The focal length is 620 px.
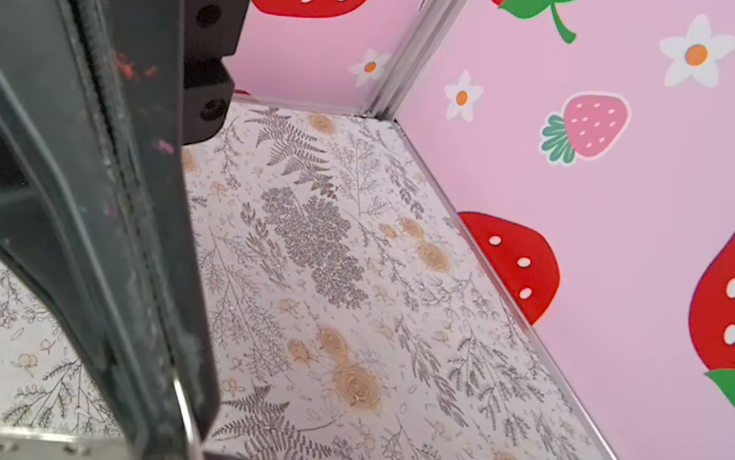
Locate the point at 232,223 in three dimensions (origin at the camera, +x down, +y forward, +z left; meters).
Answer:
(-0.005, 0.634, 0.139)

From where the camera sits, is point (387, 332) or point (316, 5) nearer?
point (387, 332)

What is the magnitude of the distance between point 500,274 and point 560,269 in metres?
0.077

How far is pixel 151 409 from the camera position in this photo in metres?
0.077

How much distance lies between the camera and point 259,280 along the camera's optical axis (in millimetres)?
604

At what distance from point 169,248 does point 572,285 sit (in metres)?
0.720

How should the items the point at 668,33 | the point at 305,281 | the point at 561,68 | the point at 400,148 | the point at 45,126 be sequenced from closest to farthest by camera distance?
1. the point at 45,126
2. the point at 305,281
3. the point at 668,33
4. the point at 561,68
5. the point at 400,148

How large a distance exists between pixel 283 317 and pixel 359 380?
0.270 ft

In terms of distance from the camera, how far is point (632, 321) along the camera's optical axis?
0.718 meters

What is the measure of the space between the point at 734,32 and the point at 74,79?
68.2cm

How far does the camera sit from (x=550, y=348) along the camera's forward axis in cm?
78.4

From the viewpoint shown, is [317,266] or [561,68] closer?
[317,266]

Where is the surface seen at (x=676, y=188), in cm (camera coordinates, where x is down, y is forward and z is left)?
(-4.2, 68.7, -26.9)

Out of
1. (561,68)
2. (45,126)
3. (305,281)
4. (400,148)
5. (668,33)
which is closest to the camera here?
(45,126)

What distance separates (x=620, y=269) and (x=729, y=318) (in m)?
0.095

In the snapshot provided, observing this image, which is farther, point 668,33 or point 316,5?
point 316,5

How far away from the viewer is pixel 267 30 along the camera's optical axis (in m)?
0.796

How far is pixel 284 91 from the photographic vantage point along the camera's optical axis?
88.6 cm

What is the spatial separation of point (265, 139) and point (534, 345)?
355mm

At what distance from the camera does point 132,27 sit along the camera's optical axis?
86 mm

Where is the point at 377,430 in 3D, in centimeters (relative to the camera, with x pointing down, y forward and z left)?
(15.4, 56.6, 0.0)

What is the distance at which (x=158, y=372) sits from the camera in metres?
0.077

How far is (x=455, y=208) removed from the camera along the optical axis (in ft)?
2.904
